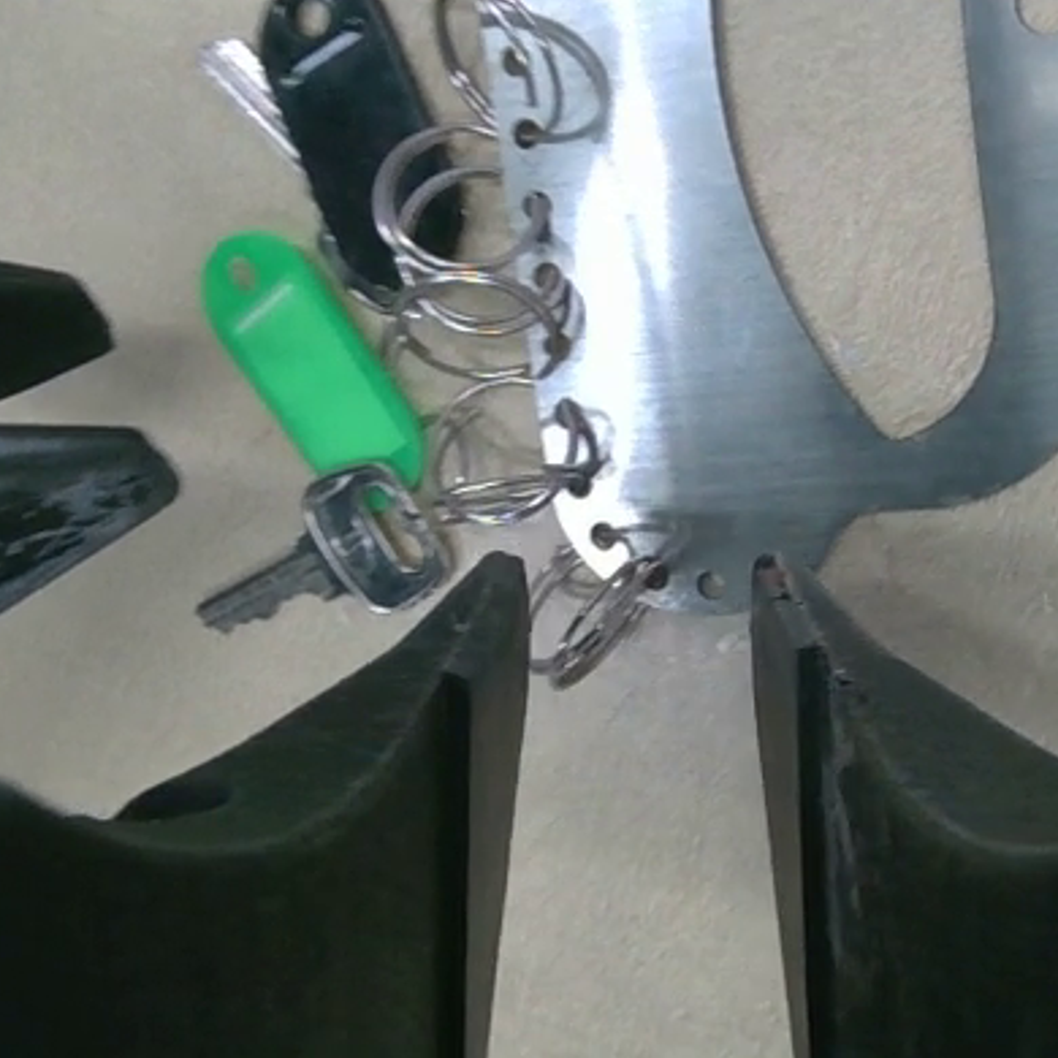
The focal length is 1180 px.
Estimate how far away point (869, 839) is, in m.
0.080
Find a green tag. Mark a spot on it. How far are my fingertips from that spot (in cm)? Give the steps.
Where the fingertips would meet: at (638, 577), depth ≈ 15.0 cm
Green tag: at (297, 348), depth ≈ 18.1 cm
Ahead = object depth - fingertip depth = 18.1 - 15.0 = 3.1 cm
Right of the fingertips ≈ -5.3 cm
Down from the fingertips ≈ -3.2 cm
Straight-line distance = √(ahead² + right² + down²) = √(3.1² + (-5.3)² + (-3.2)²) = 6.9 cm
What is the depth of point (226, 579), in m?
0.204
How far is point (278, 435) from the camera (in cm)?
19.4
